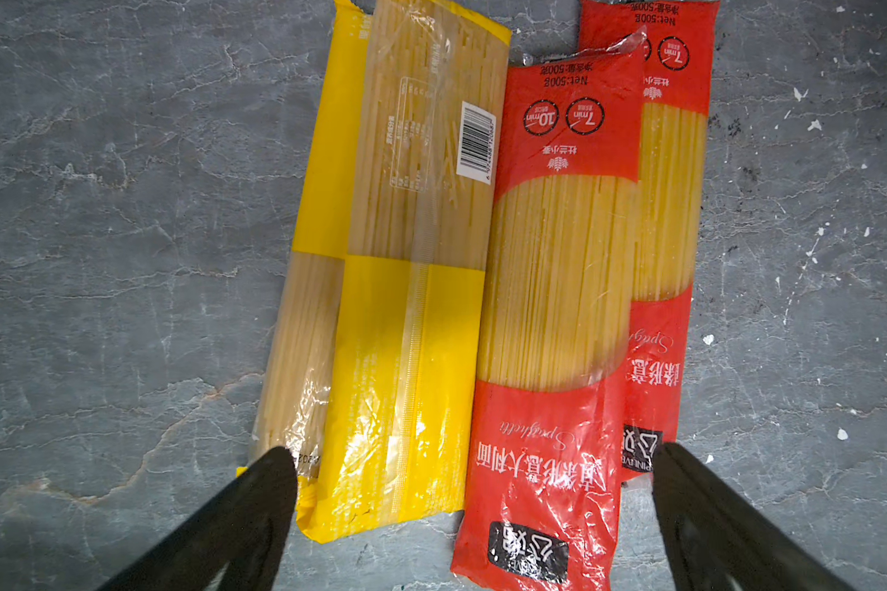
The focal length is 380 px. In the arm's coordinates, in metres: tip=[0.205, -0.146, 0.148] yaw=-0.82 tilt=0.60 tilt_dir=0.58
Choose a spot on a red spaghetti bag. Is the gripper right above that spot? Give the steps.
Red spaghetti bag: pixel (679, 47)
Where the gripper would land: (452, 390)
Gap right in the image ≈ 0.139 m
Gap up in the image ≈ 0.190 m
Image right, in the arm's axes = (cos(yaw), sin(yaw)) = (cos(-0.82), sin(-0.82)) = (0.682, -0.731)
Image up, in the arm's axes = (-sin(yaw), cos(yaw)) = (0.731, 0.682)
Move = gap right * image right + gap up * image up = 0.139 * (0.682, -0.731) + 0.190 * (0.731, 0.682) = (0.234, 0.028) m
Target = tip + move = (0.205, -0.146) + (0.234, 0.028) = (0.439, -0.118) m
Distance to move = sqrt(0.234^2 + 0.028^2) = 0.236 m
Lined up (within 0.02 m)? 0.236 >= 0.02, so no
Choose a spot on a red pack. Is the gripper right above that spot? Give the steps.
Red pack: pixel (538, 535)
Where the gripper would land: (452, 390)
Gap right in the image ≈ 0.044 m
Gap up in the image ≈ -0.066 m
Image right, in the arm's axes = (cos(yaw), sin(yaw)) = (cos(-0.82), sin(-0.82)) = (0.682, -0.731)
Image up, in the arm's axes = (-sin(yaw), cos(yaw)) = (0.731, 0.682)
Move = gap right * image right + gap up * image up = 0.044 * (0.682, -0.731) + (-0.066) * (0.731, 0.682) = (-0.018, -0.077) m
Target = tip + move = (0.205, -0.146) + (-0.018, -0.077) = (0.187, -0.223) m
Distance to move = sqrt((-0.018)^2 + (-0.077)^2) = 0.079 m
Lined up (within 0.02 m)? 0.079 >= 0.02, so no
